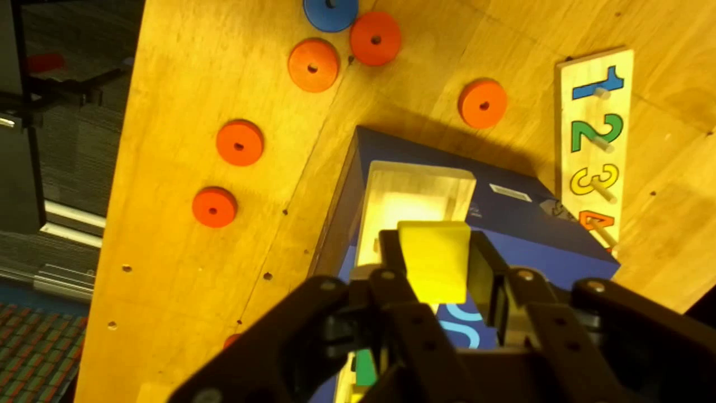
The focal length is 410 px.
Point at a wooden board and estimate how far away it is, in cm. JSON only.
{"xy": [210, 77], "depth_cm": 31.0}
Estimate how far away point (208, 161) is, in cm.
34.4
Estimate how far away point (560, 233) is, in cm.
27.7
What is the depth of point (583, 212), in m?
0.37
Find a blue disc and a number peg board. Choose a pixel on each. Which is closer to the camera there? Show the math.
Blue disc: pixel (331, 18), depth ≈ 28.5 cm
Number peg board: pixel (595, 76), depth ≈ 31.7 cm
Depths: 28.5 < 31.7
Answer: blue disc
